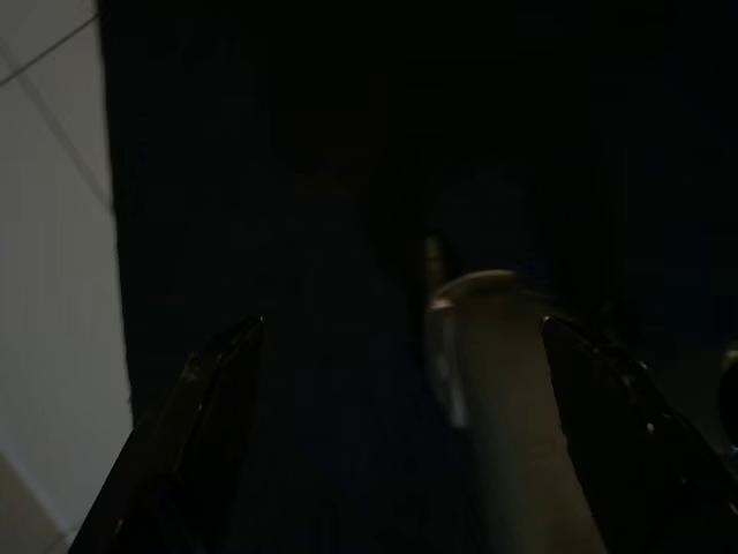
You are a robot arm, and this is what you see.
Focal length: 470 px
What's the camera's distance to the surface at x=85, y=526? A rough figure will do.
The surface at x=85, y=526 sits about 6 centimeters away.

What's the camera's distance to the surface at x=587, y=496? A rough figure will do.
The surface at x=587, y=496 sits about 9 centimeters away.

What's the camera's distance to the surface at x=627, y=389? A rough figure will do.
The surface at x=627, y=389 sits about 8 centimeters away.

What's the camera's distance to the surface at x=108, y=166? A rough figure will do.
The surface at x=108, y=166 sits about 66 centimeters away.

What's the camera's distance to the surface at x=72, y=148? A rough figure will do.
The surface at x=72, y=148 sits about 65 centimeters away.

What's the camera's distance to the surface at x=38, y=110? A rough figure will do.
The surface at x=38, y=110 sits about 65 centimeters away.

